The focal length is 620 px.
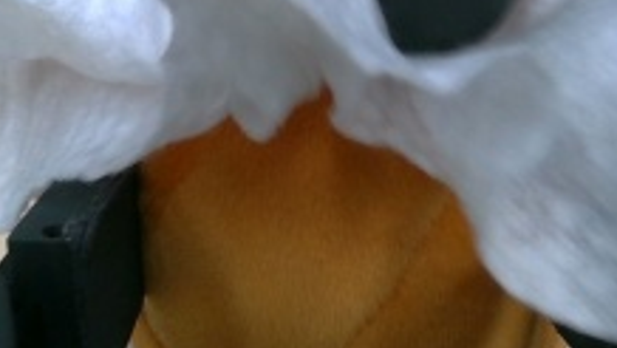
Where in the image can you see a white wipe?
[590, 140]

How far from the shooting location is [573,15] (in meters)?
0.064

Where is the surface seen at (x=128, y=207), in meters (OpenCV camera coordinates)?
(-0.024, 0.004, 0.081)

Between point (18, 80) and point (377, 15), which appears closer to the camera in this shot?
point (377, 15)

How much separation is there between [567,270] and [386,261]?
0.069 ft

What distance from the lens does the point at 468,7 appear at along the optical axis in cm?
6.1

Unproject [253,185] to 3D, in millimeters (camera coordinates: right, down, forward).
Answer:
(-7, 1, 81)

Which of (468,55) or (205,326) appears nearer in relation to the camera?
(468,55)

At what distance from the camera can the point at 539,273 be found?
0.228 feet

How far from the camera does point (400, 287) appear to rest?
7.9cm

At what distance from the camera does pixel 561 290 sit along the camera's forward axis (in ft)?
0.227

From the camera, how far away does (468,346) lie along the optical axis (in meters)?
0.084

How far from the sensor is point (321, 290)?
79mm

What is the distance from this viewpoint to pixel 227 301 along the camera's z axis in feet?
0.271

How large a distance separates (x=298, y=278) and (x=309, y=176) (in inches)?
0.52

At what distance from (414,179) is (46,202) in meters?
0.045

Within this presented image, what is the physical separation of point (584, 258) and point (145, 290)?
57mm
